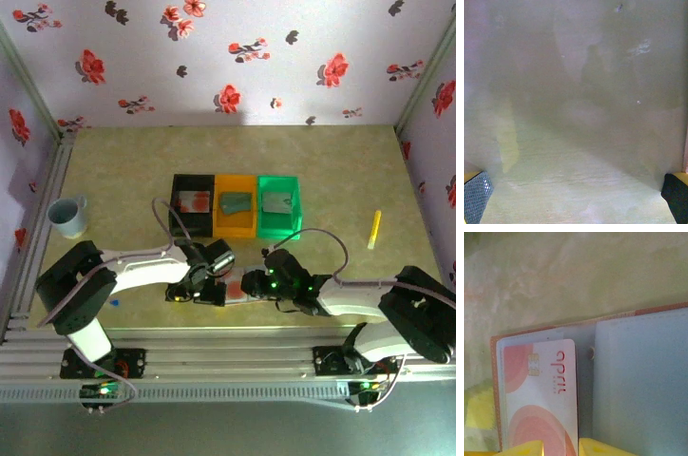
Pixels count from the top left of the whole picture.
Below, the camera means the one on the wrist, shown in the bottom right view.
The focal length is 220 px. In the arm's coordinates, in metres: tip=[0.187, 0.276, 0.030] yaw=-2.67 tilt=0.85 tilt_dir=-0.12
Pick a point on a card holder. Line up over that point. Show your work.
Card holder: at (656, 398)
Going straight down, the gripper lands at: (572, 445)
Error right in the image ≈ 0.036 m
Error up in the image ≈ 0.023 m
Image right, in the arm's axes = (cos(yaw), sin(yaw)) = (cos(-2.67), sin(-2.67)) = (-0.891, -0.454)
Image up, in the arm's axes = (-sin(yaw), cos(yaw)) = (0.454, -0.891)
Move = error right * image right + error up * image up = 0.036 * (-0.891, -0.454) + 0.023 * (0.454, -0.891) = (-0.022, -0.037) m
New position = tip + move = (0.187, 0.276) + (-0.022, -0.037) = (0.165, 0.239) m
Length of the move = sqrt((-0.022)^2 + (-0.037)^2) = 0.043 m
Already lined up (within 0.02 m)? 0.043 >= 0.02, so no
